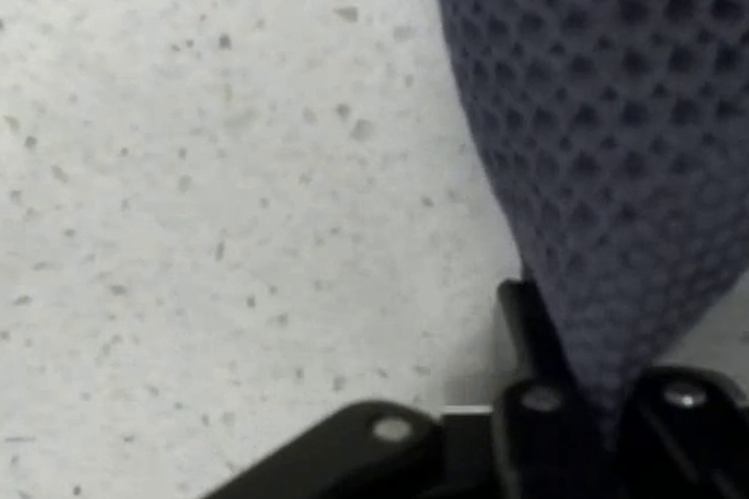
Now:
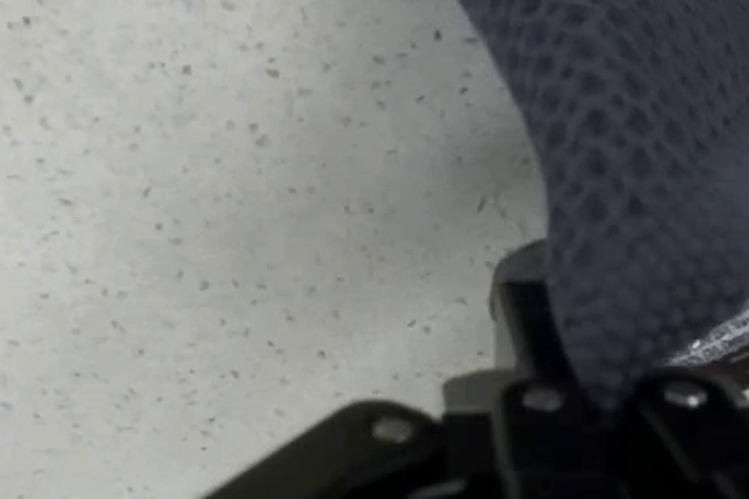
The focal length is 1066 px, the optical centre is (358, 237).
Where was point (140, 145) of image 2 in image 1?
[195, 177]
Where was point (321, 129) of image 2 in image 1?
[447, 87]
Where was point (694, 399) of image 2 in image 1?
on the gripper
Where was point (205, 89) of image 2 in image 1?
[260, 66]
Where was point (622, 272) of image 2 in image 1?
moved
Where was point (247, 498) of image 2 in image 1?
on the gripper
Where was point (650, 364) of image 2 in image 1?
on the gripper
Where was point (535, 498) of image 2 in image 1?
on the gripper
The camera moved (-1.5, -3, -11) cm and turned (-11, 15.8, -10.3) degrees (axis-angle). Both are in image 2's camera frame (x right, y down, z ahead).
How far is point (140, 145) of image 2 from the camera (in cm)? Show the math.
Match in image 1: (195, 177)
Lens distortion: small
With the camera's turn undone = (195, 177) rotated by (11, -15.8, 10.3) degrees = (-103, -109)
Disparity in y = -109 − 145 = -254 px
Pixels from centre = -109 − 237 = -346 px
Depth = (focal length × move down − pixels from centre × move ahead) / disparity = (1066 × (-3) − (-346) × (-11)) / (-254) = (-3198 − 3806) / (-254) = -7004 / (-254) = 27.6 cm
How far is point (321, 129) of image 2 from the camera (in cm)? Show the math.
Match in image 1: (447, 87)
Lens distortion: small
With the camera's turn undone = (447, 87) rotated by (11, -15.8, 10.3) degrees = (195, -141)
Disparity in y = -141 − 129 = -270 px
Pixels from centre = -141 − 237 = -378 px
Depth = (focal length × move down − pixels from centre × move ahead) / disparity = (1066 × (-3) − (-378) × (-11)) / (-270) = (-3198 − 4158) / (-270) = -7356 / (-270) = 27.2 cm
